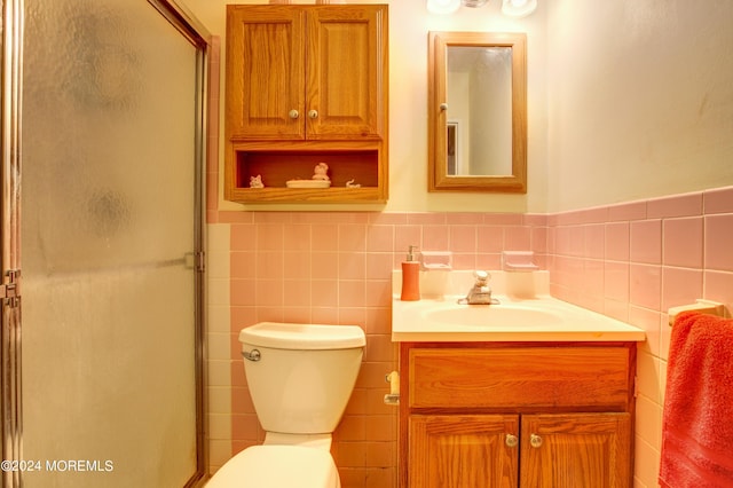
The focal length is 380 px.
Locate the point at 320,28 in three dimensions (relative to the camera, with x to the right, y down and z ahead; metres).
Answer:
(-0.16, -0.74, 1.31)

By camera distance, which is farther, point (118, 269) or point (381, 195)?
point (381, 195)

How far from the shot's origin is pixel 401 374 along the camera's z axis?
0.94 m

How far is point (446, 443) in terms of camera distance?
92 cm

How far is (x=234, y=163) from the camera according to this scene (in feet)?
4.45

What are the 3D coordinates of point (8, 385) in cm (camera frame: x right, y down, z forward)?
(-68, 27, 72)

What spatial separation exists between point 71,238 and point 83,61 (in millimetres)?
416

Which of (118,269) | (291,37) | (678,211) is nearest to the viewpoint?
(678,211)

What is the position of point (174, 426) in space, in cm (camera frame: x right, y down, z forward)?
(-66, 63, 132)

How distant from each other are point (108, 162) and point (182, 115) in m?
0.46

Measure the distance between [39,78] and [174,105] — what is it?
56 cm

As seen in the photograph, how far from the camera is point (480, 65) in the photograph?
1467 mm

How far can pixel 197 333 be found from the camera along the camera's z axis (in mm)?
1477

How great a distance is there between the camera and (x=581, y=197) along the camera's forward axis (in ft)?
4.18

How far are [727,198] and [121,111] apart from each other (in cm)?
140

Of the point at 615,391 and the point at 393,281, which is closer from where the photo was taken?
the point at 615,391

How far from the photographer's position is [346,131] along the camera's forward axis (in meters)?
1.32

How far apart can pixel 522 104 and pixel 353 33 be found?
692 millimetres

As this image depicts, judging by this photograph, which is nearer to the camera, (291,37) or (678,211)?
(678,211)

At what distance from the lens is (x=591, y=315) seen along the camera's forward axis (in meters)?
1.11

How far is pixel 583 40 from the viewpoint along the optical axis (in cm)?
125

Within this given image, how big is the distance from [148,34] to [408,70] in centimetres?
89

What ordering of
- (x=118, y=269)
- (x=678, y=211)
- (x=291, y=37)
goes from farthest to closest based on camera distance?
(x=291, y=37)
(x=118, y=269)
(x=678, y=211)
